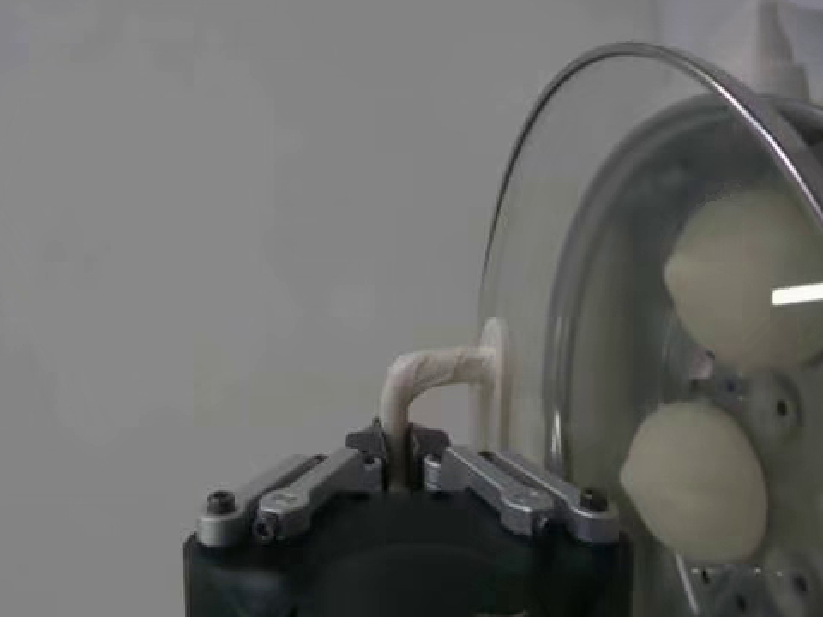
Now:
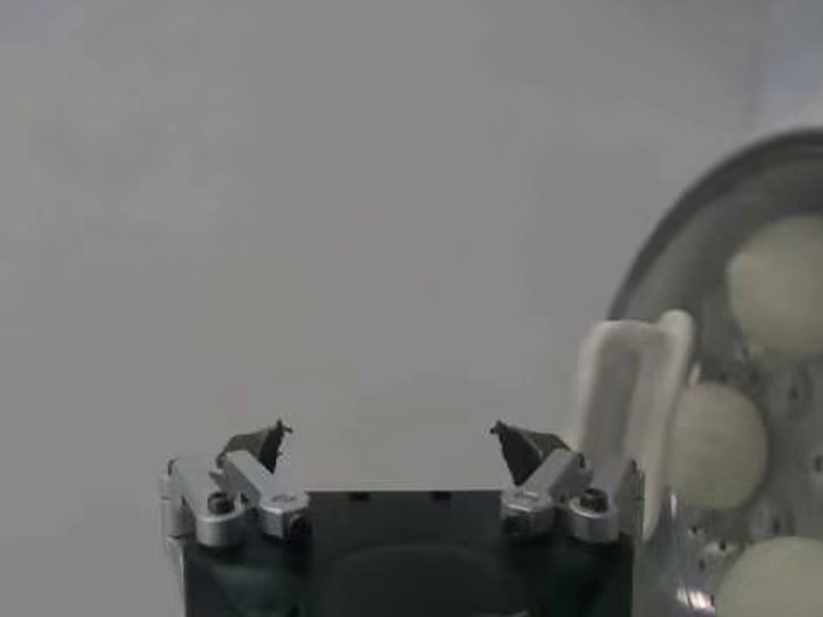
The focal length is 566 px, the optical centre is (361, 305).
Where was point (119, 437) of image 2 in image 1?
out of view
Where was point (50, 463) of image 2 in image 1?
out of view
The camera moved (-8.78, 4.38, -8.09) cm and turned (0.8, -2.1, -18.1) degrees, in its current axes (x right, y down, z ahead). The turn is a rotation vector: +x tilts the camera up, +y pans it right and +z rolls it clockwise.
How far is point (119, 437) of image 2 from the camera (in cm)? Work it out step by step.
Match in image 1: out of view, so can't triangulate
Depth ~ 53.7 cm
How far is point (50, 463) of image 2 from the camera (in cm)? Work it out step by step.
Match in image 1: out of view, so can't triangulate
Depth ~ 53.3 cm
